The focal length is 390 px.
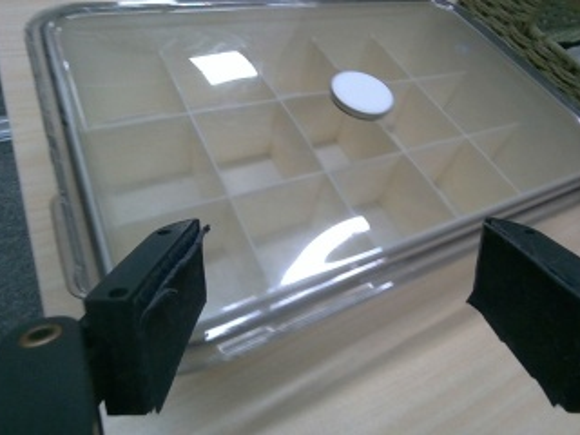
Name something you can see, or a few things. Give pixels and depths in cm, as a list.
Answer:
- disc (361, 93): 21.2 cm

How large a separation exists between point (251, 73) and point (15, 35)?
0.647 ft

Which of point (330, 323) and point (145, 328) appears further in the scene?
point (330, 323)

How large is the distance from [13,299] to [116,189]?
761 millimetres

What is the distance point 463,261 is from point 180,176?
7.76 inches

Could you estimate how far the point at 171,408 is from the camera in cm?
18.2

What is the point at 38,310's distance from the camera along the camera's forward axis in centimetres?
81.6

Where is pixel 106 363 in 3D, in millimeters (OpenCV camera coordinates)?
(-31, 25, 67)

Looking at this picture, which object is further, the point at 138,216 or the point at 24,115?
the point at 24,115

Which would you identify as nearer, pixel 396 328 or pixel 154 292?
pixel 154 292

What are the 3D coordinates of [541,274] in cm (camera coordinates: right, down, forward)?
(4.8, 1.1, 7.4)

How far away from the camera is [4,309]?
809 mm

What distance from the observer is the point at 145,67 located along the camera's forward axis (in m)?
0.259

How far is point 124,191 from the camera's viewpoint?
24.5 cm

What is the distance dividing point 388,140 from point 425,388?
149 mm

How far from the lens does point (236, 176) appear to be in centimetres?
26.7

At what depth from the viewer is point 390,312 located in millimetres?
231

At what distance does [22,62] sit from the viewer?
29.9 cm
